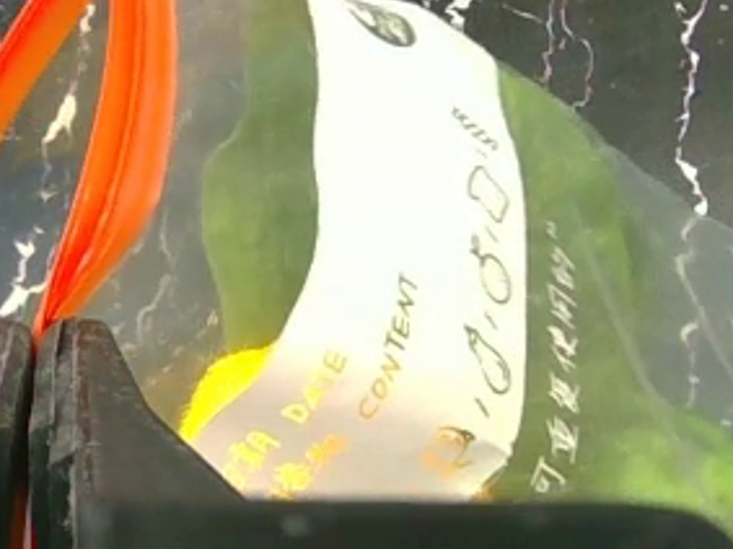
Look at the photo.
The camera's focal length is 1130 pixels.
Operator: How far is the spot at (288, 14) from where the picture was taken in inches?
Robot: 7.8 in
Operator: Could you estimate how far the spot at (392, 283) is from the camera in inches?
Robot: 7.5 in
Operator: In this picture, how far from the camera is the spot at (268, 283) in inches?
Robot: 6.9 in
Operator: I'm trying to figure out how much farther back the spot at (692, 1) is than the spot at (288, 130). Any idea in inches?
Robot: 10.1 in
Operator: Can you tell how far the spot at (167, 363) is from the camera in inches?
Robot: 6.5 in
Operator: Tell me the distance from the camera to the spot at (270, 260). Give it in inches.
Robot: 7.0 in
